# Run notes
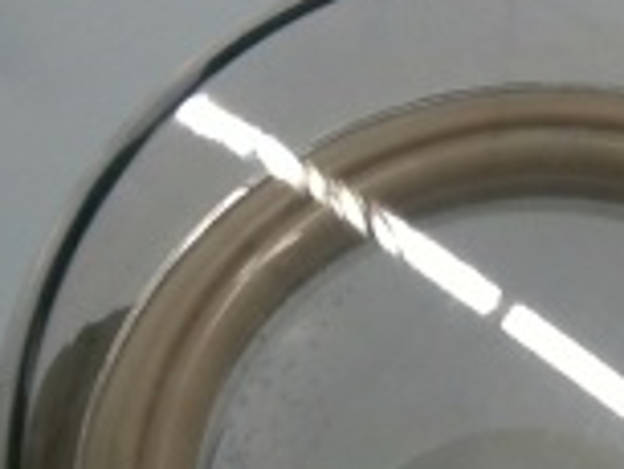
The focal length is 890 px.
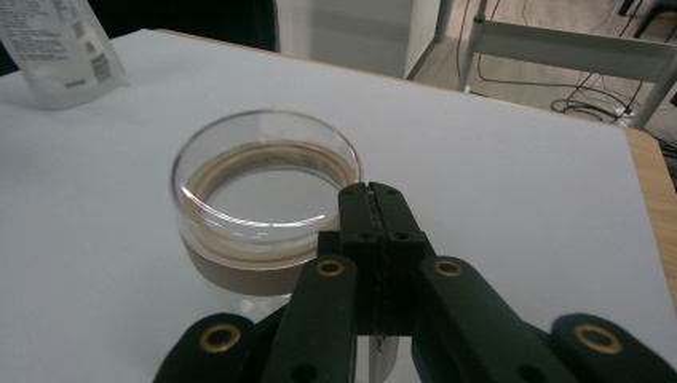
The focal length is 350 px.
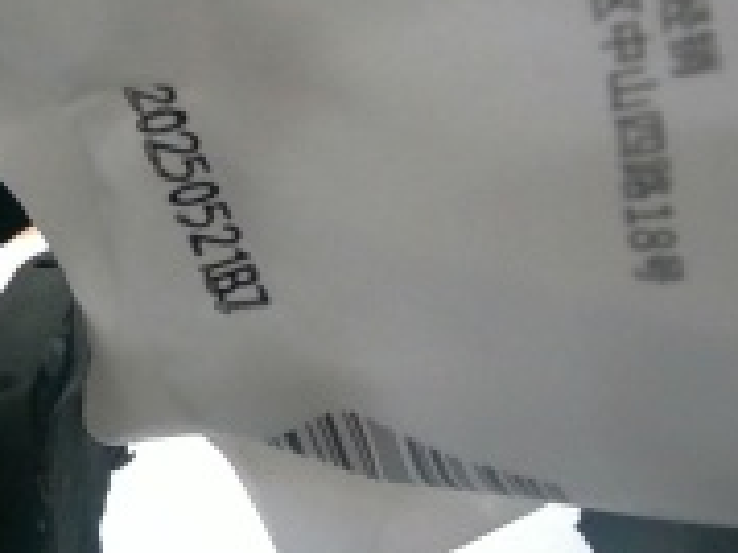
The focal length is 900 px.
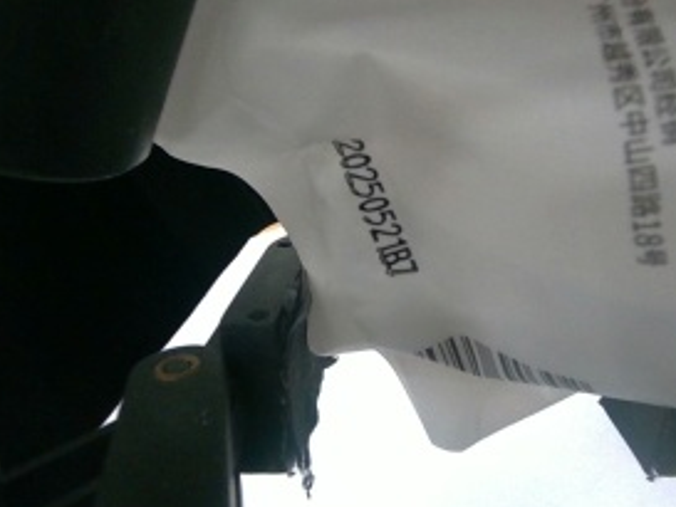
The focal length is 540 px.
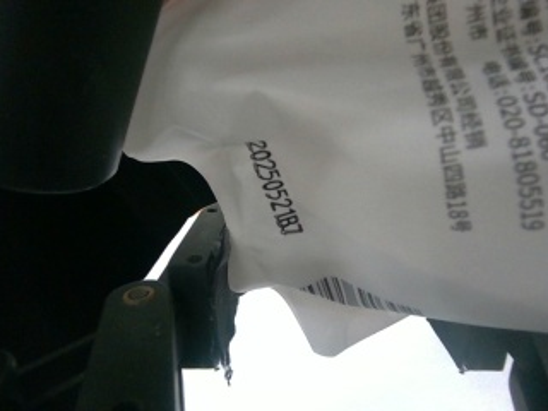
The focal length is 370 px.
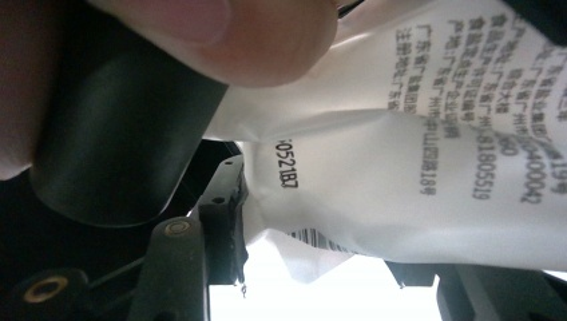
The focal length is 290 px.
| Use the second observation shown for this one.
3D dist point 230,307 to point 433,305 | 18 centimetres |
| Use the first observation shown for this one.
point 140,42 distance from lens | 34 centimetres |
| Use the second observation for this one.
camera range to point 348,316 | 6 centimetres |
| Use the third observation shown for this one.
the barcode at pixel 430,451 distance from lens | 7 centimetres |
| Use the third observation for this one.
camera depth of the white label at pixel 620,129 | 6 centimetres |
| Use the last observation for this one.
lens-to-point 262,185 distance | 7 centimetres |
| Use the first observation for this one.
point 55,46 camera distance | 34 centimetres |
